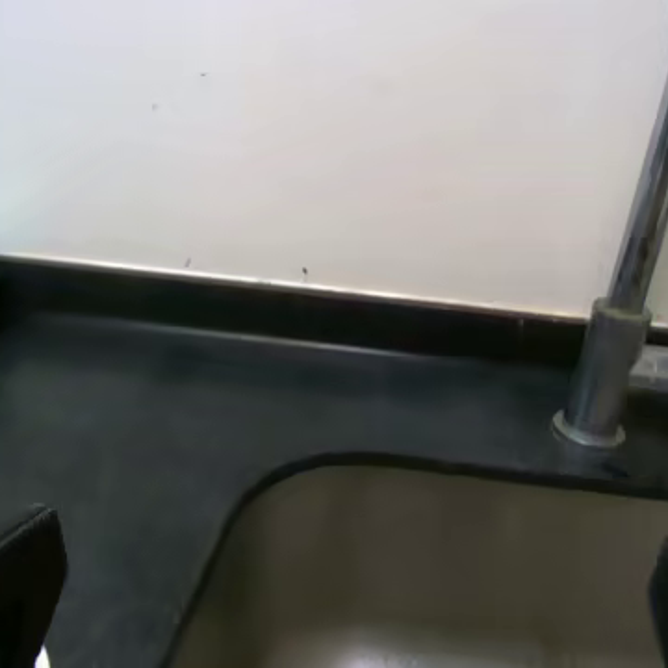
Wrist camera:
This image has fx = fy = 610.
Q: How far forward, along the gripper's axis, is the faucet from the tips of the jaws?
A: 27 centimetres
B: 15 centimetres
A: A
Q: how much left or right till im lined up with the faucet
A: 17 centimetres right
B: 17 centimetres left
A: A
